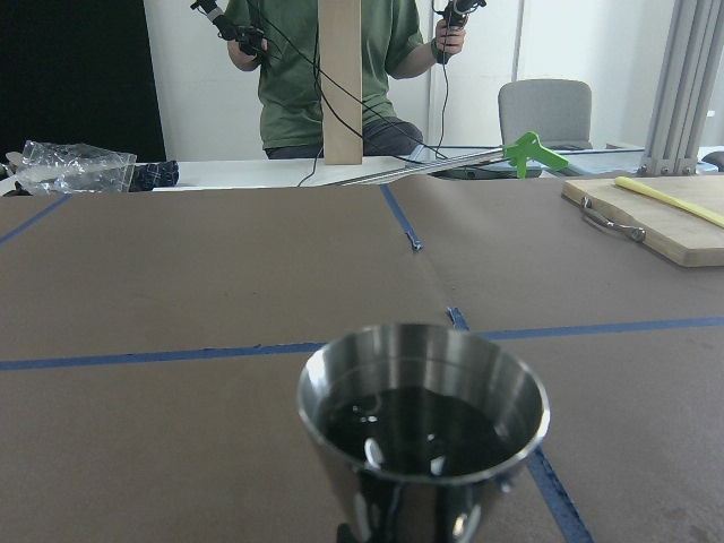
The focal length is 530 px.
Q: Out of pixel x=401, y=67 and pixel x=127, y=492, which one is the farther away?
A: Pixel x=401, y=67.
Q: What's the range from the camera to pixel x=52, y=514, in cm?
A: ~21.8 centimetres.
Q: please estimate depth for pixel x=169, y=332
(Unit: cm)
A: ~35.4 centimetres.
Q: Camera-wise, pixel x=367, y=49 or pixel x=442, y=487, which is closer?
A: Pixel x=442, y=487.
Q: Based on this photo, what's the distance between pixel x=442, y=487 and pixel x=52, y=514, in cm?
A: ~17.5 centimetres.
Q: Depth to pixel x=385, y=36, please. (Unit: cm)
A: ~157.7 centimetres.
